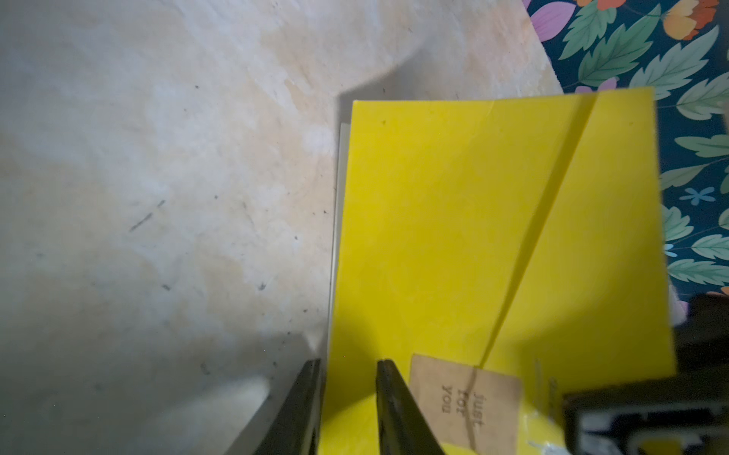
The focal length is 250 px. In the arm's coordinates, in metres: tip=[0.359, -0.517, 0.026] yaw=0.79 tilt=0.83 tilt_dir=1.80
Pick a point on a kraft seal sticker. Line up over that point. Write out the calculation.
Kraft seal sticker: at (465, 402)
Going straight down, the gripper lands at: (354, 371)
Error right in the picture ≈ 0.027 m
Error up in the picture ≈ -0.006 m
Picture right, in the arm's axes = (cos(yaw), sin(yaw)) = (cos(0.79), sin(0.79)) = (0.704, 0.710)
Picture up, in the arm's axes = (-sin(yaw), cos(yaw)) = (-0.710, 0.704)
Move = error right * picture right + error up * picture up = 0.027 * (0.704, 0.710) + (-0.006) * (-0.710, 0.704) = (0.023, 0.015) m
New position = tip + move = (0.359, -0.517) + (0.023, 0.015) = (0.382, -0.502) m
Length of the move = sqrt(0.023^2 + 0.015^2) = 0.027 m
Lined up before the move (within 0.02 m)? 0.027 >= 0.02, so no
